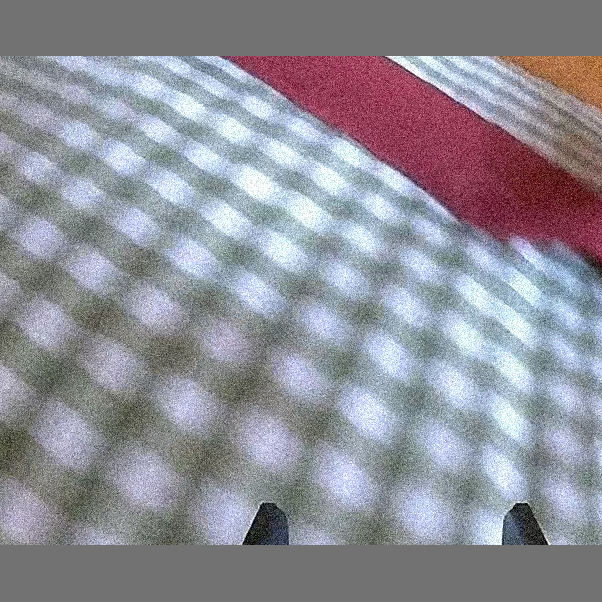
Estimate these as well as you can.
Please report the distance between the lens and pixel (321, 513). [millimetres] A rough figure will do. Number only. 158
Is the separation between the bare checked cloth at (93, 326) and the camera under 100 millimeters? No.
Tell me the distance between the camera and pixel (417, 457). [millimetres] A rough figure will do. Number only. 181
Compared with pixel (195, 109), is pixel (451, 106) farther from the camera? Yes.
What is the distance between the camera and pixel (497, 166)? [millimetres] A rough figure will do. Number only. 315
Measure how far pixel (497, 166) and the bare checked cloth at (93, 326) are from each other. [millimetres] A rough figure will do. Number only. 253
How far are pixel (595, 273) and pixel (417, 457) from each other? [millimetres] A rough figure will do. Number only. 186
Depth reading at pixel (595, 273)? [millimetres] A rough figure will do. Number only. 287
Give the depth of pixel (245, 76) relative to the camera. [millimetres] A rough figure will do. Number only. 305
